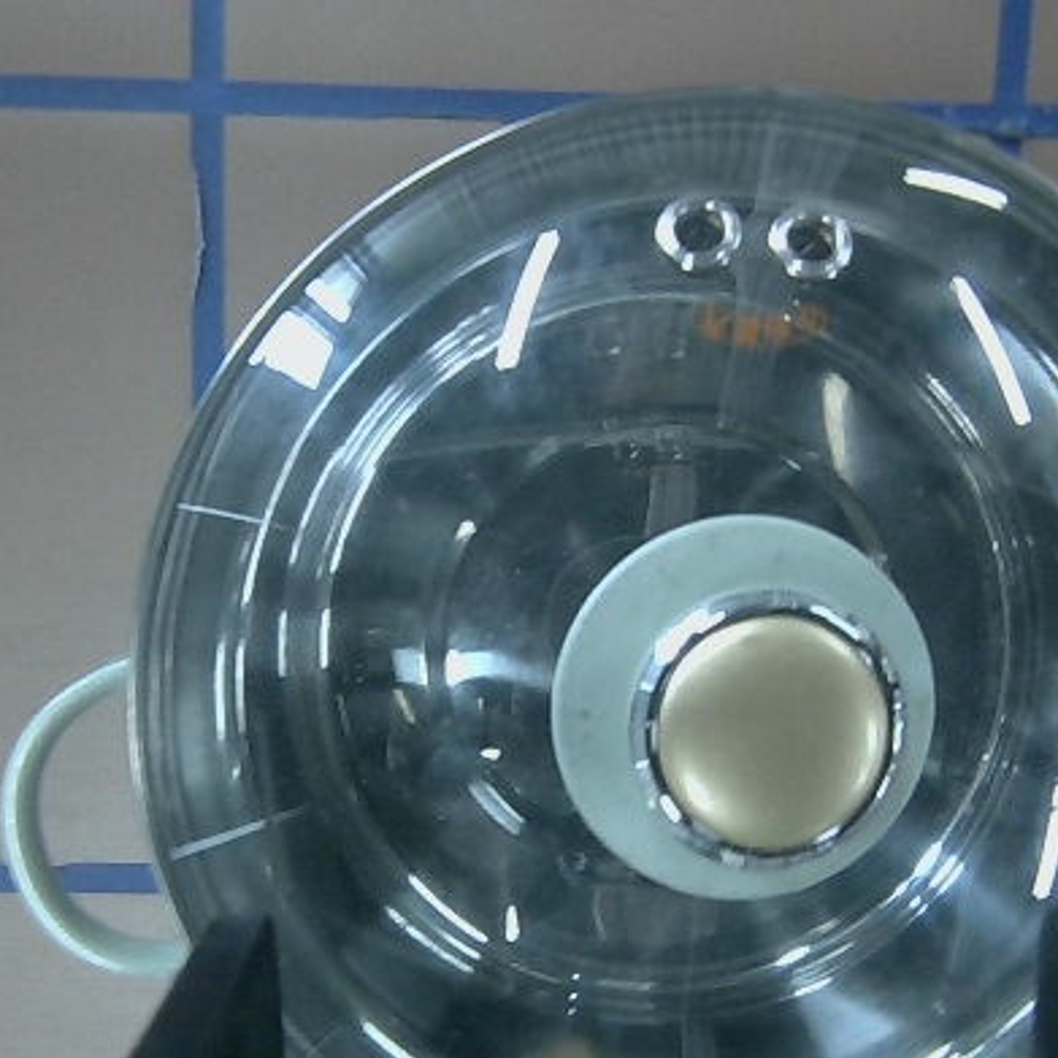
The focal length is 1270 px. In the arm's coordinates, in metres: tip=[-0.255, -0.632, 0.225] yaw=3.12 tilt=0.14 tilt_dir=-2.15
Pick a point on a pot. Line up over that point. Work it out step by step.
Pot: at (718, 583)
Going straight down, the gripper lands at: (610, 836)
Offset right in the image: about 0.019 m
Offset up in the image: about 0.043 m
Image right, in the arm's axes = (cos(yaw), sin(yaw)) = (cos(3.12), sin(3.12)) = (-1.000, 0.022)
Image up, in the arm's axes = (-sin(yaw), cos(yaw)) = (-0.022, -1.000)
Move = offset right * image right + offset up * image up = 0.019 * (-1.000, 0.022) + 0.043 * (-0.022, -1.000) = (-0.020, -0.043) m
New position = tip + move = (-0.255, -0.632) + (-0.020, -0.043) = (-0.275, -0.675) m
Distance to move = sqrt((-0.020)^2 + (-0.043)^2) = 0.047 m
Lined up before moving (within 0.02 m)? 0.047 >= 0.02, so no
